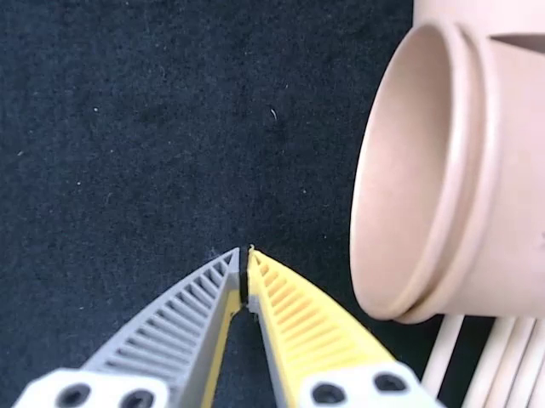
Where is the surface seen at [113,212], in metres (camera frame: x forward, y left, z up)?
(0.138, 0.053, -0.005)

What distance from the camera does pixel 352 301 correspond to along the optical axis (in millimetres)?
133

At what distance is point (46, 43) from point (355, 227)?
132 mm

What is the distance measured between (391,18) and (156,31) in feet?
0.29

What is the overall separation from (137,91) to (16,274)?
0.254 feet

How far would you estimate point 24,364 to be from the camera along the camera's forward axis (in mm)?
133

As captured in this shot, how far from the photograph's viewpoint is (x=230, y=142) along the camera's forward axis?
140mm

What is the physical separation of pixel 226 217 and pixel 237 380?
2.18 inches

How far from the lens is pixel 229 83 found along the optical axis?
14.2 centimetres

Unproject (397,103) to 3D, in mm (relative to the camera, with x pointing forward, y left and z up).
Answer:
(131, -45, 32)

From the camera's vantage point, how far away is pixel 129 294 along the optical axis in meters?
0.14

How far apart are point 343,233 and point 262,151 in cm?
4.1

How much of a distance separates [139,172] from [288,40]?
0.07 m

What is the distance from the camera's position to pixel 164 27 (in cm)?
14.5

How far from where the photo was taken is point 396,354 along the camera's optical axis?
0.13 meters

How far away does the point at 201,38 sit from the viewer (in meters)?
0.14

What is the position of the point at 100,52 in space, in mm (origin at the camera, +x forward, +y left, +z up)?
(145, 60, 55)

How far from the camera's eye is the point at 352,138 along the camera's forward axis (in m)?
0.14
